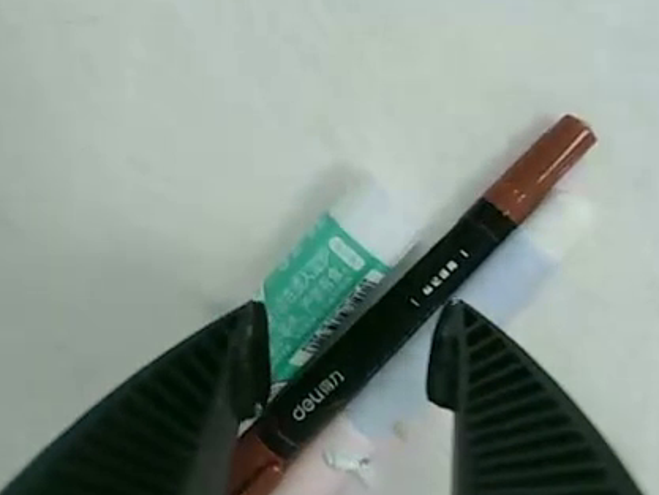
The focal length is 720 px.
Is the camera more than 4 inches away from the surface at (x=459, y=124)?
yes
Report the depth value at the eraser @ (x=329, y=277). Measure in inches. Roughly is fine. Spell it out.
seven inches
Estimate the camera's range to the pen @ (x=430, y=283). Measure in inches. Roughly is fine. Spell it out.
seven inches
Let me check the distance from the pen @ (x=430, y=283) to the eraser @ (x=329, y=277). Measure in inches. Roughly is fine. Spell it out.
one inch
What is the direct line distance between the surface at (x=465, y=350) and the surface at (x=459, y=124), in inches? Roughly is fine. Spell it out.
three inches
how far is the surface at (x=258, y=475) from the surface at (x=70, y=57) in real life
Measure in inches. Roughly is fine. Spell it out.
four inches
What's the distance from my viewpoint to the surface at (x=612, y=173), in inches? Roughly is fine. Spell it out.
seven inches
